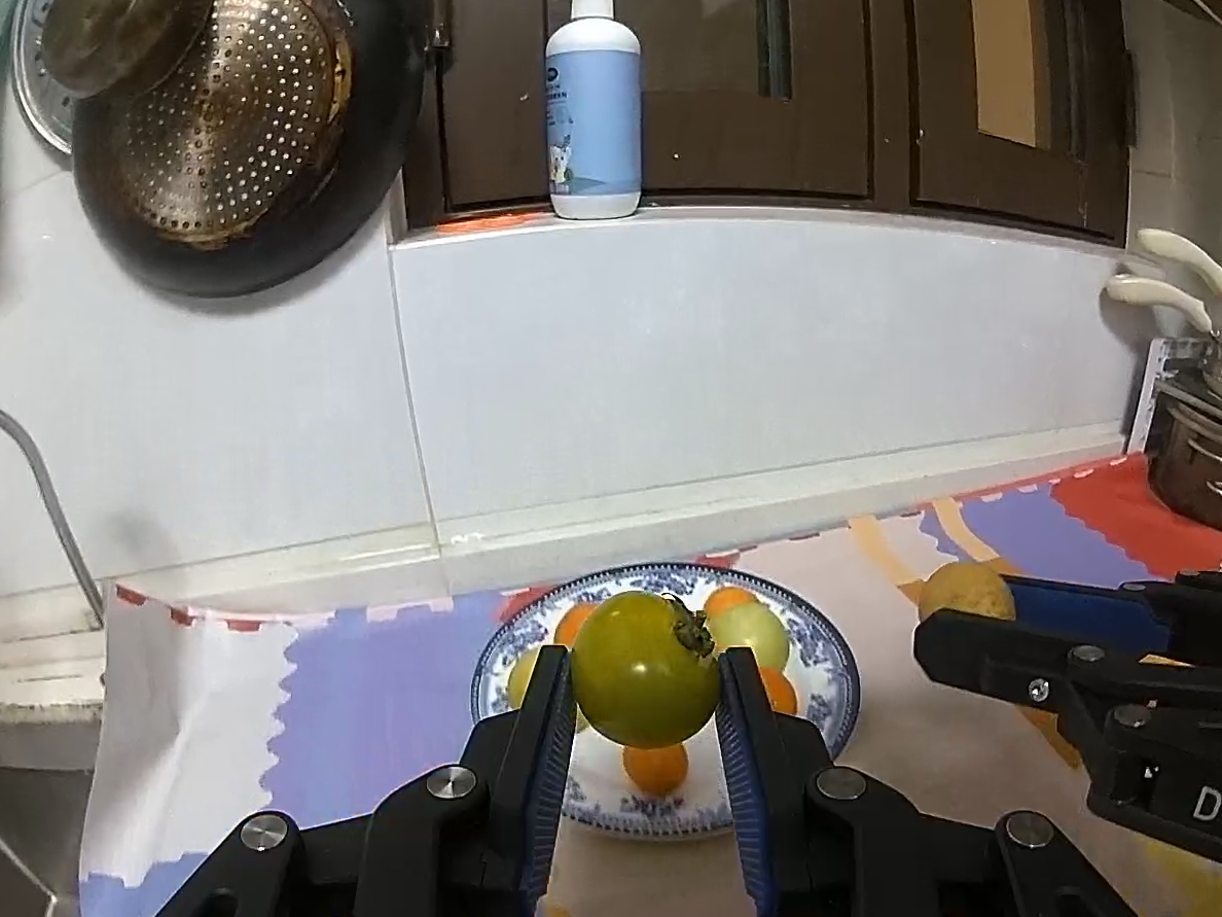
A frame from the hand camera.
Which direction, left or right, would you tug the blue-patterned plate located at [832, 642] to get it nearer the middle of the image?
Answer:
left
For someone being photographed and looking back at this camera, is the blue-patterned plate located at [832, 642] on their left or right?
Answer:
left
